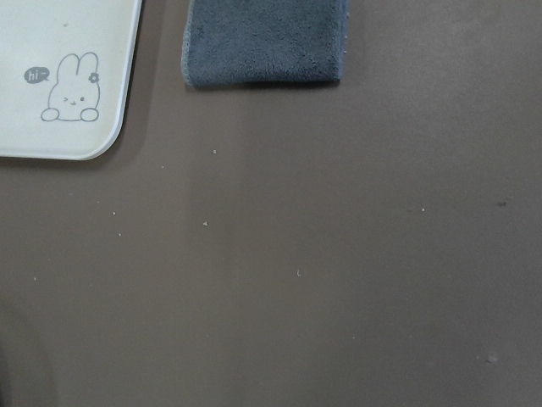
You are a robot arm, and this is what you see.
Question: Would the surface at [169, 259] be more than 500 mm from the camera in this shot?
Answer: No

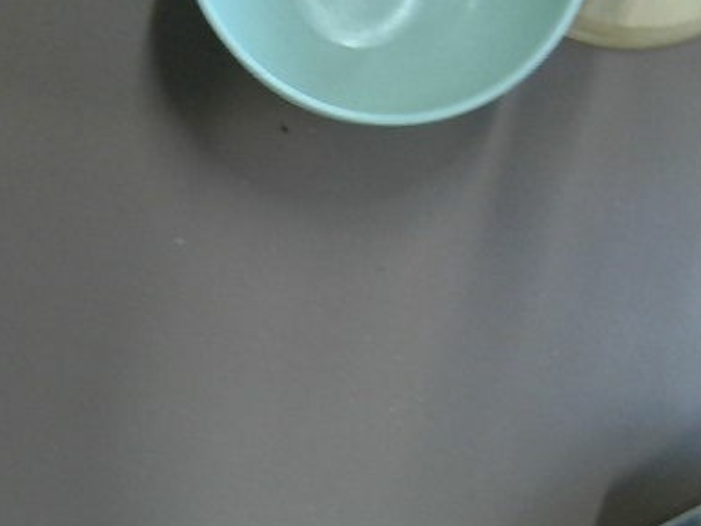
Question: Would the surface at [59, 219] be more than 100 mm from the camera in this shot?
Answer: Yes

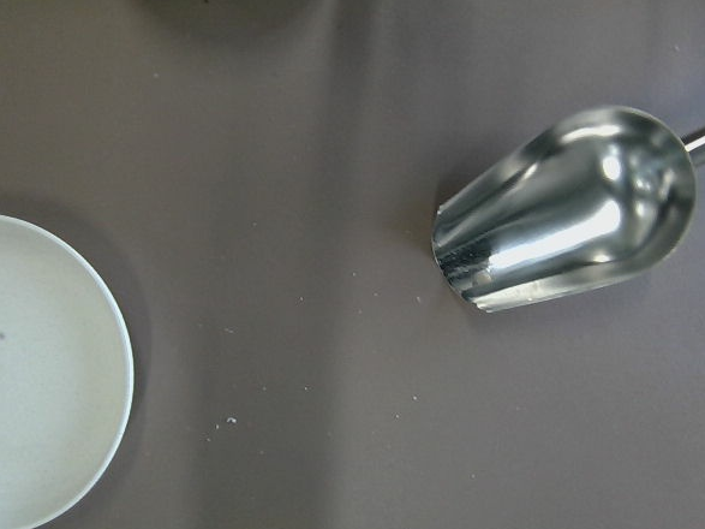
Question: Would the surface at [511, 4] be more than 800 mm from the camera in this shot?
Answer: No

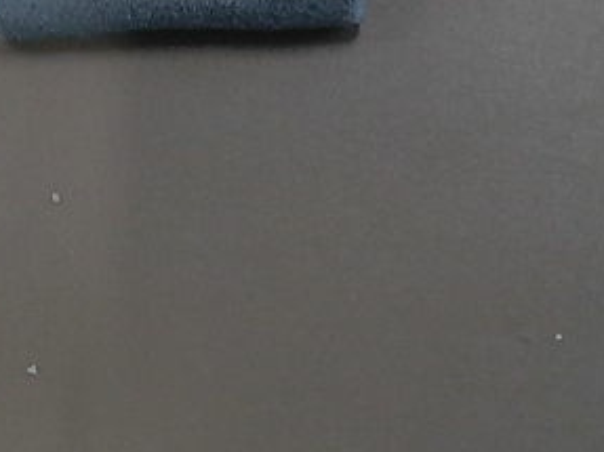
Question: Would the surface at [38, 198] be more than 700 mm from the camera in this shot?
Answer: No

